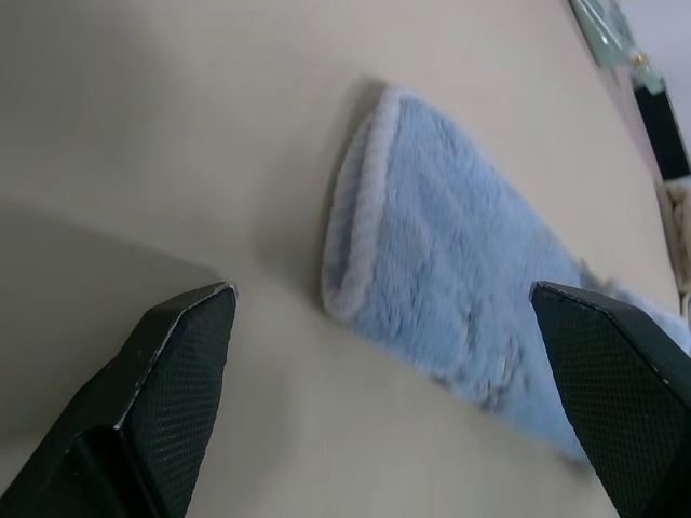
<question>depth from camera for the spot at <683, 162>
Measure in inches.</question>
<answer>28.1 inches</answer>
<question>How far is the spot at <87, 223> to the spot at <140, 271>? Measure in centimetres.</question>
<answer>1.3 centimetres</answer>
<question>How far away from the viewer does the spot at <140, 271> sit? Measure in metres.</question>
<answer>0.086 metres</answer>
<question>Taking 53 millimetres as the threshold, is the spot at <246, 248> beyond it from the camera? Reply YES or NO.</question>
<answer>YES</answer>
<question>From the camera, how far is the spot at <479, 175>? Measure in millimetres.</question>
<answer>163 millimetres</answer>
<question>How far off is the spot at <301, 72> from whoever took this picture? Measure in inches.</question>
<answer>4.9 inches</answer>
